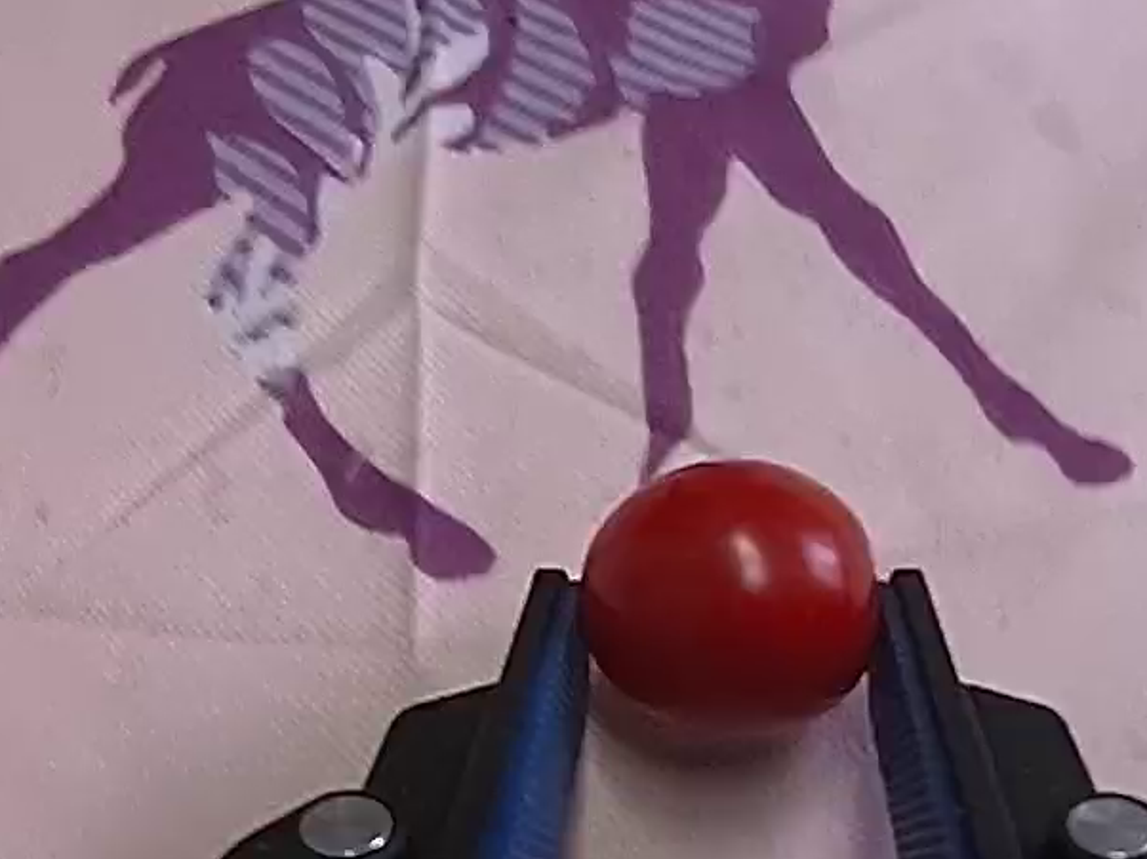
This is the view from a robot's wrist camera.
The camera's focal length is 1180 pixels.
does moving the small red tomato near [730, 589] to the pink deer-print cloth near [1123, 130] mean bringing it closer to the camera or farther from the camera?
Farther.
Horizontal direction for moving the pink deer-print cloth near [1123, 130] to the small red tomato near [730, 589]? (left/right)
Left.
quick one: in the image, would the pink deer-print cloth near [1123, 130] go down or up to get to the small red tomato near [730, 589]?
Down.
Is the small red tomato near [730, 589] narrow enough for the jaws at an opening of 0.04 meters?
Yes.
